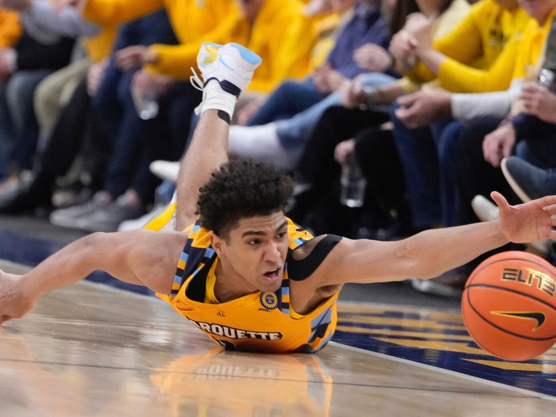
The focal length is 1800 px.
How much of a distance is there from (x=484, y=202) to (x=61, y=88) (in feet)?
34.8

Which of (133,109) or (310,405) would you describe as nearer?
(310,405)

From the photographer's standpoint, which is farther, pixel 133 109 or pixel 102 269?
pixel 133 109

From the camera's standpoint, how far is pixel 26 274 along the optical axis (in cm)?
678

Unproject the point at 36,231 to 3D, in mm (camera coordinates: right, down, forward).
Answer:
(-2139, 201, 15959)

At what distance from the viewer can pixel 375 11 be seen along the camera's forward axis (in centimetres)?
1340

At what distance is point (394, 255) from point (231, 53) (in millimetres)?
3768

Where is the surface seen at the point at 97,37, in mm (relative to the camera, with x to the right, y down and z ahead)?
(-1878, -1781, 18786)

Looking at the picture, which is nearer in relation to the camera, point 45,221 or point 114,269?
point 114,269

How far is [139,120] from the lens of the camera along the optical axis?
16.3 m

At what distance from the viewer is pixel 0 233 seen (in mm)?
15170

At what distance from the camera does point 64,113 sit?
729 inches

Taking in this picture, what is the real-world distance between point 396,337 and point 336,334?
0.99 feet

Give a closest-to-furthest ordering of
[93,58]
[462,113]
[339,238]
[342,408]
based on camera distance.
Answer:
1. [342,408]
2. [339,238]
3. [462,113]
4. [93,58]

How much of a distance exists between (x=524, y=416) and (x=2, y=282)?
9.00 ft

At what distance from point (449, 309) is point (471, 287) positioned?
3480 mm

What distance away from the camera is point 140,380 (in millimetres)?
4935

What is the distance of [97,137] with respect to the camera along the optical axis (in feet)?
60.8

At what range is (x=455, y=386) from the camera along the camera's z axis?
18.0 ft

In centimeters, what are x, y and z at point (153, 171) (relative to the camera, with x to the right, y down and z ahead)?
(-102, -30, 1469)

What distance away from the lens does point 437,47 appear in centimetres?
1203

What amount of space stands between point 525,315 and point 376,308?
12.1 ft

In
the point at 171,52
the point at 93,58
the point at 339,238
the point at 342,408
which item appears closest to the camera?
the point at 342,408
